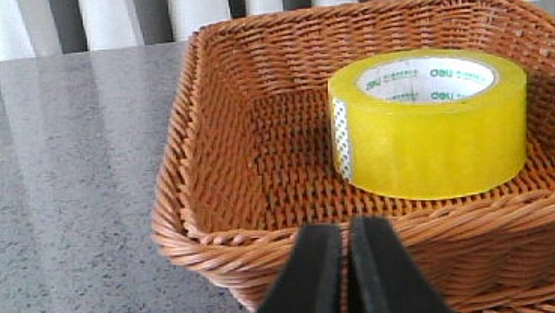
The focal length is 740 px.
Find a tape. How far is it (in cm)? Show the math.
Pixel: (427, 124)
Edge pixels: (331, 124), (525, 124)
Size in the image = 525 - 331 = 194 px
Actual size ≈ 10.4 cm
Distance from the camera = focal length × actual size / size in the image = 740 × 10.4 / 194 = 39.7 cm
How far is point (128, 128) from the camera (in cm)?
53.2
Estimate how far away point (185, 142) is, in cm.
33.6
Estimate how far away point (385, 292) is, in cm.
8.8
